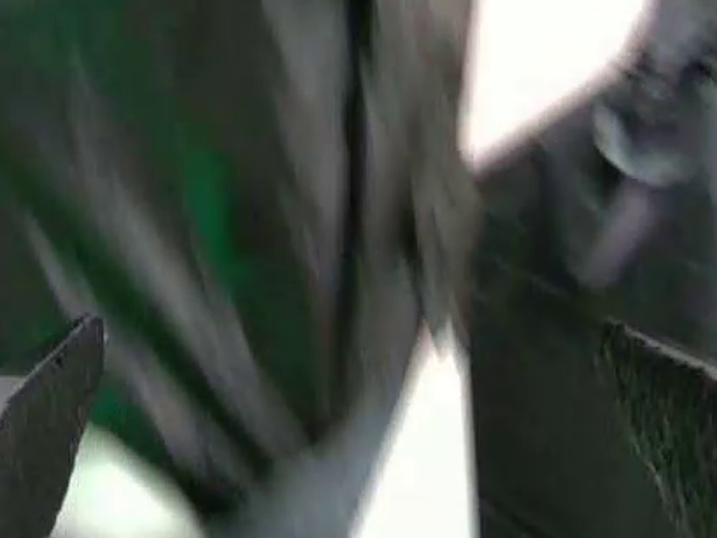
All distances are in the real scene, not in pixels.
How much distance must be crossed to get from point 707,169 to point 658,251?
44mm

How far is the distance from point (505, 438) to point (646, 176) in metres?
0.15

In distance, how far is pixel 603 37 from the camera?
0.43 m

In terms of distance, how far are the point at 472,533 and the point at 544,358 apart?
10.2 cm

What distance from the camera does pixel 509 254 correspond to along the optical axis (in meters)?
0.42

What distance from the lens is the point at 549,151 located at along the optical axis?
1.376 ft

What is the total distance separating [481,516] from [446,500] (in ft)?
0.09

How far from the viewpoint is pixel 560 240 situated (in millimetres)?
404

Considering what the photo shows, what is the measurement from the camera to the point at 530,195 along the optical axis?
0.42 m

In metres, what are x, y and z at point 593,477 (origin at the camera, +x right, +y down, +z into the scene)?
(0.145, 0.098, 0.367)

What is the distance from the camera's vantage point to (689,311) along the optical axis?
35.9 cm

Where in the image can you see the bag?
(221, 249)

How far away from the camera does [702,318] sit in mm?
355

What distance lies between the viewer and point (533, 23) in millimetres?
464

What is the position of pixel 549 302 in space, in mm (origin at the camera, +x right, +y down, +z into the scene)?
(127, 17, 400)
